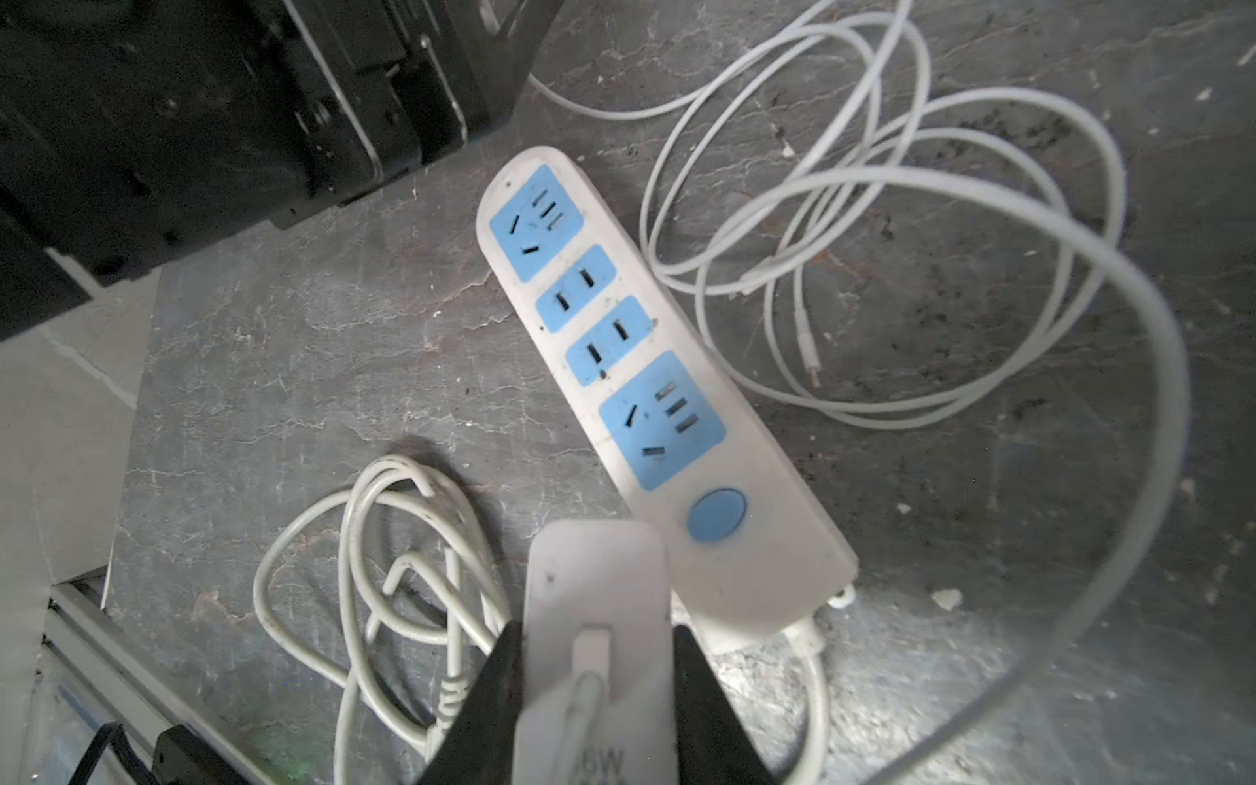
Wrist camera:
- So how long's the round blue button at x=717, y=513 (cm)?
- 2.0cm
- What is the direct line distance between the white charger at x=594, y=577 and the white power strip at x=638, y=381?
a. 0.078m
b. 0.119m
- a
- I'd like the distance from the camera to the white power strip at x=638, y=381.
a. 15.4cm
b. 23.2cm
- a
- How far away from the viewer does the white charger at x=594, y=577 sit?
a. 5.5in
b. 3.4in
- b
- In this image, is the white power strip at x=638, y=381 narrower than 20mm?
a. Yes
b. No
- b
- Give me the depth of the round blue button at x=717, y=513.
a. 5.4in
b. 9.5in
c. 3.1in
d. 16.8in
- a
